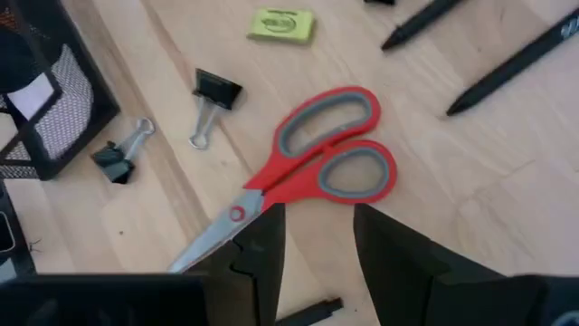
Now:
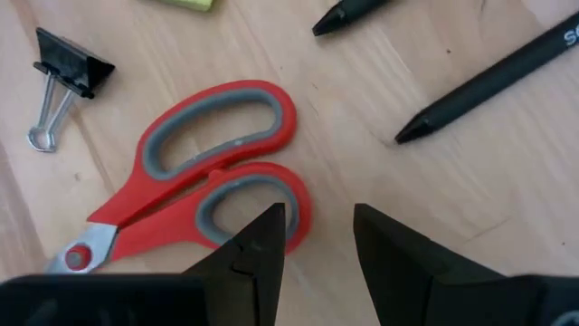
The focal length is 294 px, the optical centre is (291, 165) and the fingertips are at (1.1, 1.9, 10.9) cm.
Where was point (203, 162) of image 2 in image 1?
[319, 143]
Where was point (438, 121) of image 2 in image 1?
[475, 98]
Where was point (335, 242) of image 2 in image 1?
[413, 190]
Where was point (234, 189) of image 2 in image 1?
[343, 159]
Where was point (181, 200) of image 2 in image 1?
[304, 170]
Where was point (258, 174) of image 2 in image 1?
[360, 147]
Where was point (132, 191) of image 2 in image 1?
[272, 166]
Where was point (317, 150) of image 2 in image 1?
[393, 128]
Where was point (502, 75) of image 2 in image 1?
[518, 62]
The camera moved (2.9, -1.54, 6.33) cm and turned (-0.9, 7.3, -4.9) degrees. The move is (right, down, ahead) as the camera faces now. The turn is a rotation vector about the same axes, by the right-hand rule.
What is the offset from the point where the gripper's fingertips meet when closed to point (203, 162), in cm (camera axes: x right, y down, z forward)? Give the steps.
In image 1: (319, 143)
Lens distortion: small
With the camera's turn undone = (319, 143) rotated by (0.9, -7.3, 4.9) degrees = (283, 139)
Shift in x = 283 - 203 = 80 px
Pixels from centre = 283 - 291 = -8 px
Depth = (focal length × move right - pixels from centre × move ahead) / shift = (294 × 2.9 - (-8) × 6.33) / 80 = (852.6 - (-50.64)) / 80 = 903.24 / 80 = 11.3 cm
Right of the camera = (x - centre x) × depth / focal length = (203 - 291) × 11.3 / 294 = -3.4 cm
Down from the camera = (y - centre y) × depth / focal length = (162 - 165) × 11.3 / 294 = -0.1 cm
From the fingertips = (right, down, depth) - fingertips = (-3.4, -0.1, 11.3) - (1.1, 1.9, 10.9) = (-4.5, -2.0, 0.4) cm
Is that point where the fingertips would close? maybe
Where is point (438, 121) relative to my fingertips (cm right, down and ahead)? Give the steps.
In image 1: (475, 98)
Lens distortion: small
With the camera's turn undone = (475, 98) rotated by (0.9, -7.3, 4.9) degrees = (432, 111)
Shift in y = 111 - 121 = -10 px
Pixels from centre = 111 - 165 = -54 px
Depth = (focal length × move down - pixels from centre × move ahead) / shift = (294 × (-1.54) - (-54) × 6.33) / (-10) = (-452.76 - (-341.82)) / (-10) = -110.94 / (-10) = 11.1 cm
Right of the camera = (x - centre x) × depth / focal length = (438 - 291) × 11.1 / 294 = 5.5 cm
Down from the camera = (y - centre y) × depth / focal length = (121 - 165) × 11.1 / 294 = -1.7 cm
From the fingertips = (right, down, depth) - fingertips = (5.5, -1.7, 11.1) - (1.1, 1.9, 10.9) = (4.4, -3.6, 0.2) cm
Is that point where the fingertips would close? no
